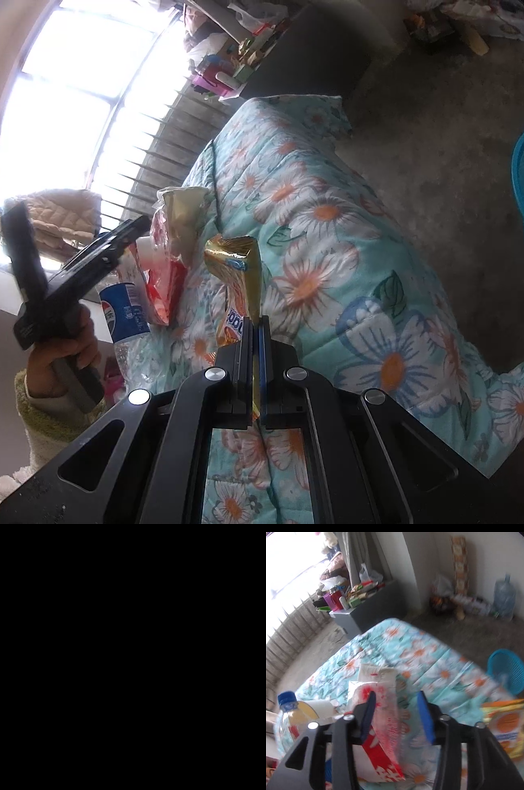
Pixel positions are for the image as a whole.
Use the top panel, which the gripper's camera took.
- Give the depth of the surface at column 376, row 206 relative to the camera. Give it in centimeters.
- 18.6 cm
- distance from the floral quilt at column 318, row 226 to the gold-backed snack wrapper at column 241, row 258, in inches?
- 2.8 in
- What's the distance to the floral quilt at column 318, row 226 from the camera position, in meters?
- 0.161 m
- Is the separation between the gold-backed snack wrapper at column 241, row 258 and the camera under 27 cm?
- yes
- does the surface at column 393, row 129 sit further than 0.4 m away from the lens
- yes
